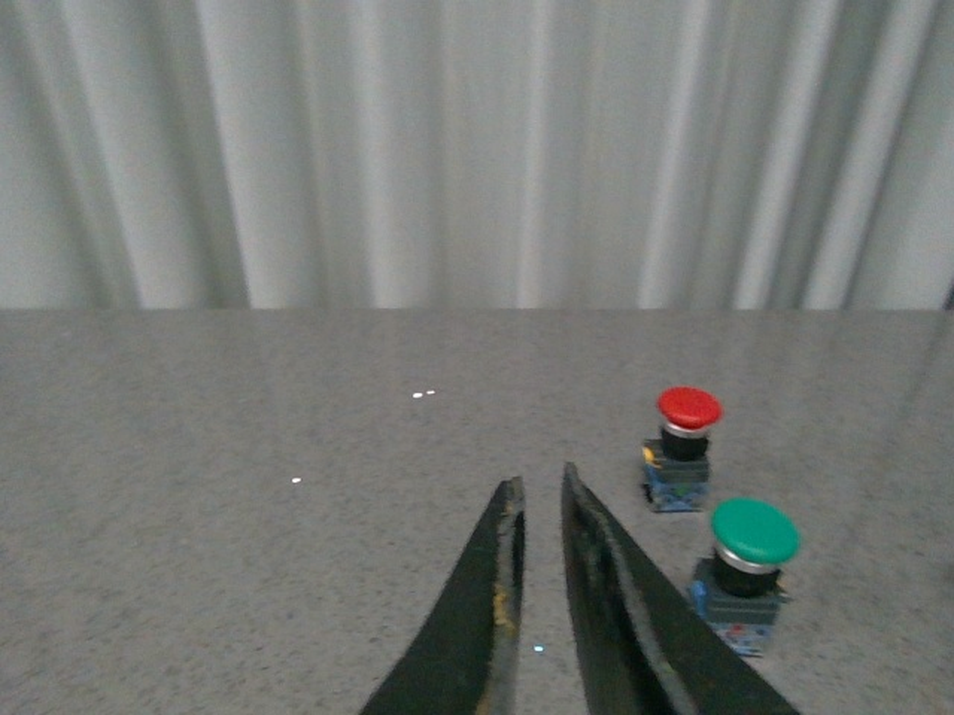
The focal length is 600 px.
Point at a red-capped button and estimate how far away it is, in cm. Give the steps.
Pixel: (690, 408)
Edge pixels: (659, 408), (720, 408)
Apparent span = 720 - 659 = 61 px
Physical span ≈ 3.6 cm
Distance from the camera = focal length · physical span / apparent span = 600 · 3.6 / 61 = 35.4 cm
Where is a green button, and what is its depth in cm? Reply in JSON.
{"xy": [750, 528], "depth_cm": 26.8}
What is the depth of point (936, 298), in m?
0.67
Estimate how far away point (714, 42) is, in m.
0.55
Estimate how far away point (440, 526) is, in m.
0.37
